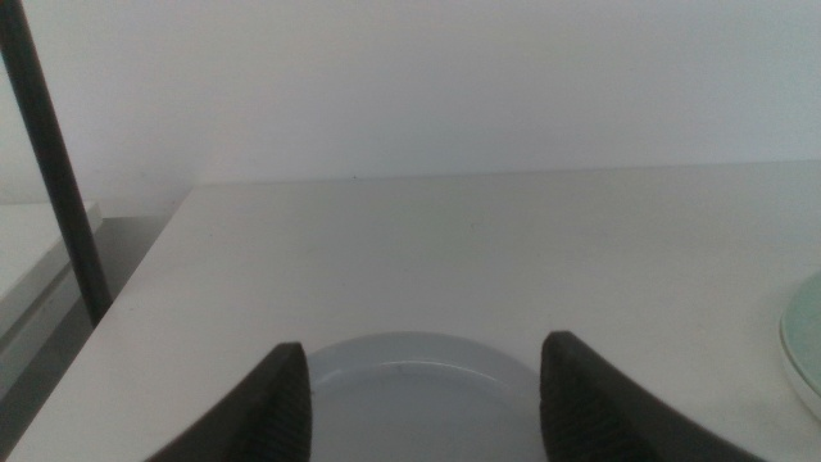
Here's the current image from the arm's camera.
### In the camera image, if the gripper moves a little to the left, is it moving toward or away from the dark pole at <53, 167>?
toward

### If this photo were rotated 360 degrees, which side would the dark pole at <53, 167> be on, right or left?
left

